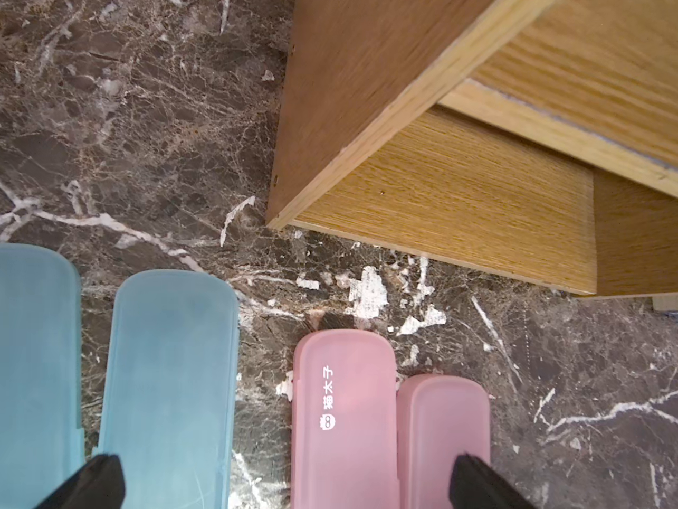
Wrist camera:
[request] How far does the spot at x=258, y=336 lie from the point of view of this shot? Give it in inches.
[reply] around 9.4 inches
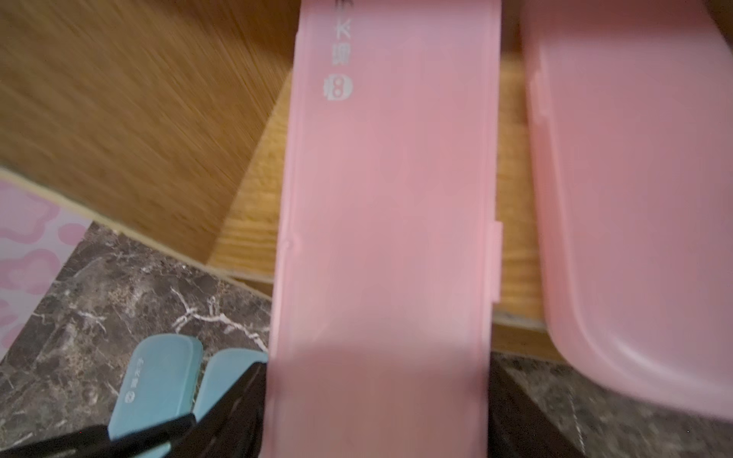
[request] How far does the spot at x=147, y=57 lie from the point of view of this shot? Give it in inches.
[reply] around 3.7 inches
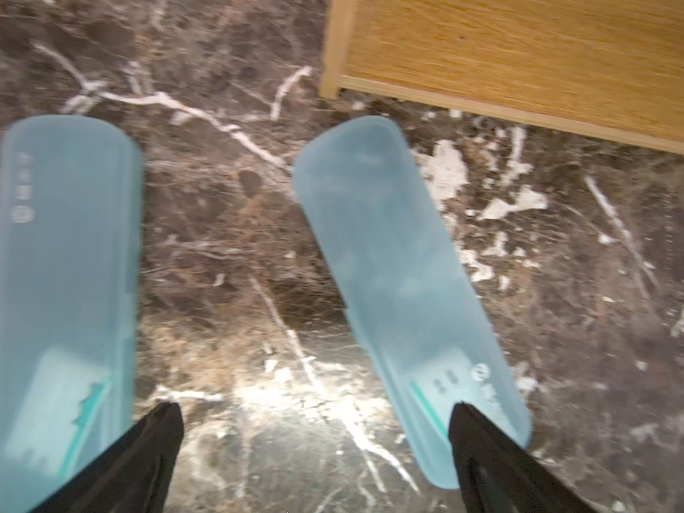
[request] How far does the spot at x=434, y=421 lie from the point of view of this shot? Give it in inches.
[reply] around 7.6 inches
